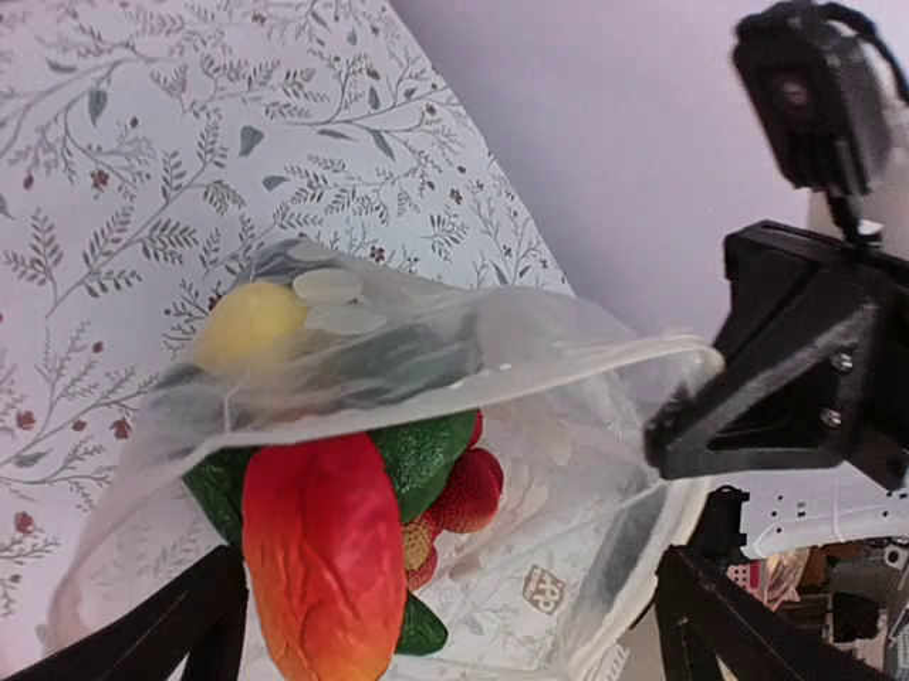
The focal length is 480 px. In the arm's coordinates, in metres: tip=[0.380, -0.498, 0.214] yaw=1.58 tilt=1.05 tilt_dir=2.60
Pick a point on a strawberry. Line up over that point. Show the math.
Strawberry: at (469, 490)
Where the gripper would land: (207, 528)
Offset right in the image ≈ 0.082 m
Offset up in the image ≈ 0.027 m
Image right, in the arm's axes = (cos(yaw), sin(yaw)) = (cos(1.58), sin(1.58)) = (-0.009, 1.000)
Image up, in the arm's axes = (-sin(yaw), cos(yaw)) = (-1.000, -0.009)
Move = offset right × image right + offset up × image up = 0.082 × (-0.009, 1.000) + 0.027 × (-1.000, -0.009) = (-0.028, 0.082) m
Target = tip + move = (0.380, -0.498) + (-0.028, 0.082) = (0.352, -0.416) m
Length of the move = √((-0.028)² + 0.082²) = 0.087 m
Lined up already (within 0.02 m)? 0.087 ≥ 0.02, so no
